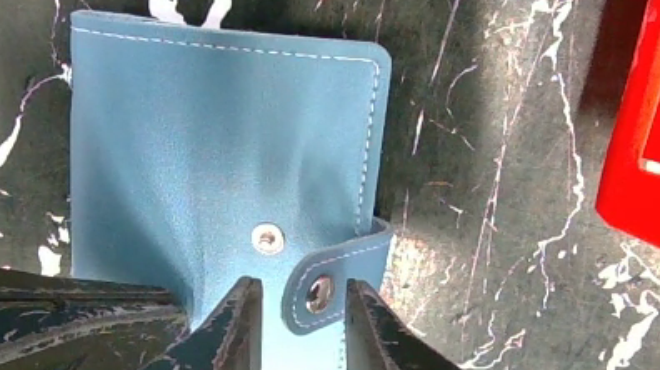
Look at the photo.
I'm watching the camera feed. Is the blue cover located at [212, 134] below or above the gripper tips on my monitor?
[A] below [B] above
[B] above

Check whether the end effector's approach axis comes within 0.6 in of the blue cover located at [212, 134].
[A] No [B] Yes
[A] No

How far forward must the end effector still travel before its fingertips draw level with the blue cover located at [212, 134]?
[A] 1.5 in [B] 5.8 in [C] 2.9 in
[A] 1.5 in

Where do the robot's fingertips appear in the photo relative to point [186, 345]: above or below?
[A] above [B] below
[A] above

